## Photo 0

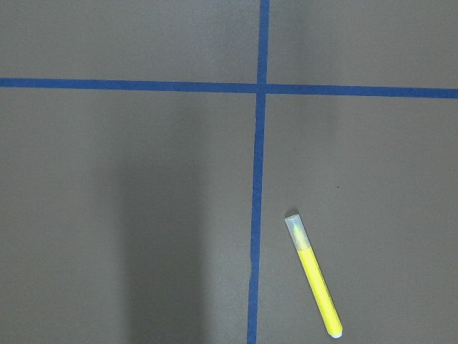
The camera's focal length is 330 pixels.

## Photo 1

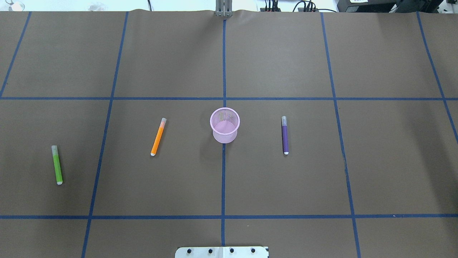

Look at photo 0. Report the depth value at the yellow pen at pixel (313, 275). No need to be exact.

Estimated at 35 centimeters.

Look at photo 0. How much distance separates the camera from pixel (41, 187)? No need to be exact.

Around 36 centimeters.

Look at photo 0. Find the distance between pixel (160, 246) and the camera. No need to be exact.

36 centimeters, roughly.

